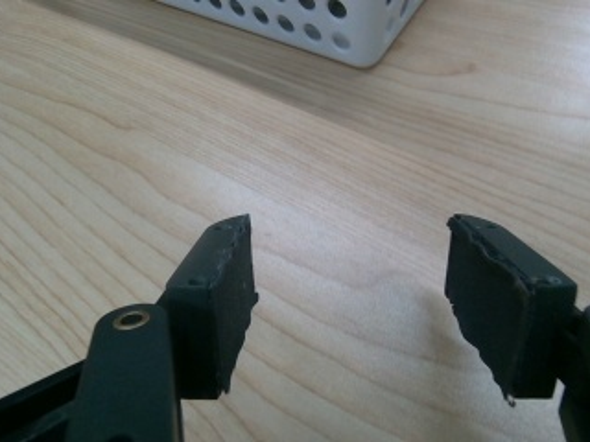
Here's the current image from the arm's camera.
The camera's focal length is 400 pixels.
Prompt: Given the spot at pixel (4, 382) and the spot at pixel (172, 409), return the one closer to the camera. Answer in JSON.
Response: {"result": "spot at pixel (172, 409)"}

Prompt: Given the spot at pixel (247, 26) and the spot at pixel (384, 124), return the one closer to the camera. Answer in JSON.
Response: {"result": "spot at pixel (384, 124)"}

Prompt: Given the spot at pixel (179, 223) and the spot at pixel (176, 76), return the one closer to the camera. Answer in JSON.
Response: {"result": "spot at pixel (179, 223)"}

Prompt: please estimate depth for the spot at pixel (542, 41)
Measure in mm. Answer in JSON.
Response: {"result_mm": 163}

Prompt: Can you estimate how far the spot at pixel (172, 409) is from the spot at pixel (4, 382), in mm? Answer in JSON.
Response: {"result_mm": 128}

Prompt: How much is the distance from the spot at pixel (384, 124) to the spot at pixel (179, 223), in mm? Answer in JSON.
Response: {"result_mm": 90}

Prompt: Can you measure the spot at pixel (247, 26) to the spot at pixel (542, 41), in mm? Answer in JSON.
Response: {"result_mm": 133}

